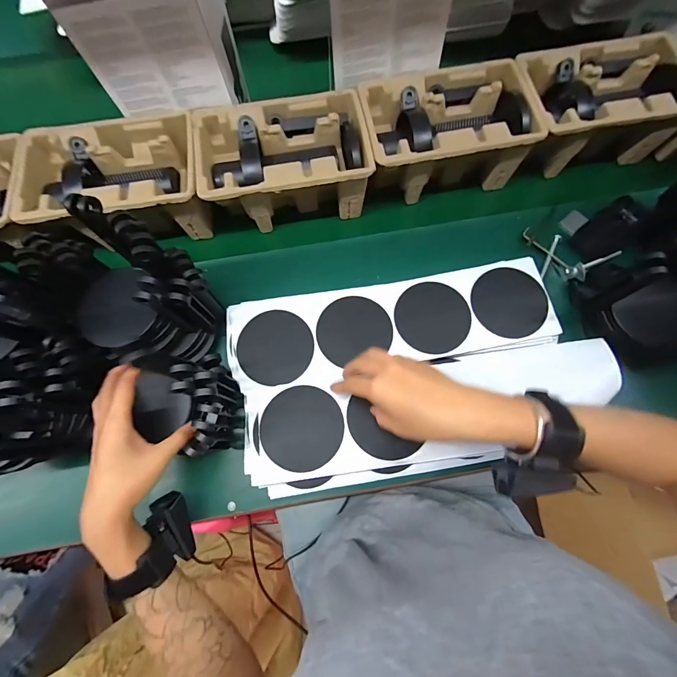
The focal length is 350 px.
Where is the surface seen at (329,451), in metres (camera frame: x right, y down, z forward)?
(-0.010, 0.130, 0.402)

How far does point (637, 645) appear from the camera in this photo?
0.19 m

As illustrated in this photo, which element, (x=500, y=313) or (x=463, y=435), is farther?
(x=500, y=313)

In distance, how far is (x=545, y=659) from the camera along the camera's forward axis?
0.19m

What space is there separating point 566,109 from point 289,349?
48.3 centimetres

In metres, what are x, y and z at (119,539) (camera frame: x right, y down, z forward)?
(-0.197, 0.181, 0.316)

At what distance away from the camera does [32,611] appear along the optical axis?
0.63 m

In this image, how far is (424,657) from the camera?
0.22 m

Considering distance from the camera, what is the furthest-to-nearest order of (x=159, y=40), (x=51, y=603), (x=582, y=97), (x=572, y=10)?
1. (x=51, y=603)
2. (x=572, y=10)
3. (x=582, y=97)
4. (x=159, y=40)

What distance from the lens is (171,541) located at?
0.37m

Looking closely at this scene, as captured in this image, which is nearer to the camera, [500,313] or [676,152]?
[500,313]

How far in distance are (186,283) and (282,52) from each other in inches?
22.39

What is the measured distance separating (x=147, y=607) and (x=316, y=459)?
20.0 cm

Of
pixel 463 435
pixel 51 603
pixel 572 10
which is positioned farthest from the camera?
pixel 51 603

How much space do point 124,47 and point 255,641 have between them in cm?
113.7

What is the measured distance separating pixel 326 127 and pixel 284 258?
0.19 m

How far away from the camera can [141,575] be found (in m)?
0.32

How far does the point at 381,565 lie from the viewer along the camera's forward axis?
0.34 meters

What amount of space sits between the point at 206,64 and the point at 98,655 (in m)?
0.90

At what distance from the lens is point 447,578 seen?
0.880 ft

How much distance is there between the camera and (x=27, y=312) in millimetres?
371

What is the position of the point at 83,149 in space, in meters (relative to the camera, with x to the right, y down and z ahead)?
(-0.340, -0.252, 0.467)

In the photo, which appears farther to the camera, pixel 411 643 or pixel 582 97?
pixel 582 97
